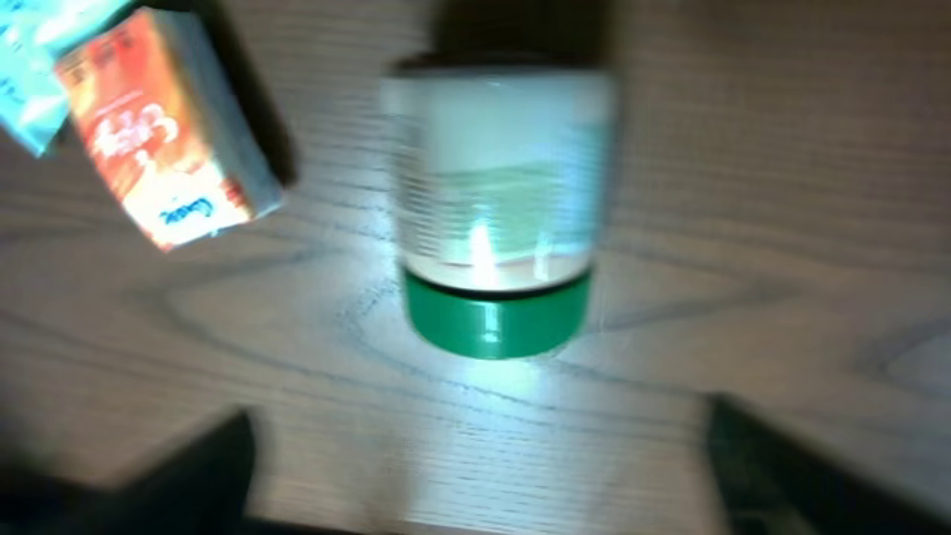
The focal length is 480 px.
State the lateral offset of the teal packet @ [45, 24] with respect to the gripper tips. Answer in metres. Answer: 0.138 m left
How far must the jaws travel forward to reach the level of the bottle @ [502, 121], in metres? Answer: 0.053 m
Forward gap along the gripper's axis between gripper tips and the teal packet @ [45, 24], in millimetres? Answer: 100 mm
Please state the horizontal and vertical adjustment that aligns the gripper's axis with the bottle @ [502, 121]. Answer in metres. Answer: 0.008 m right; 0.054 m up
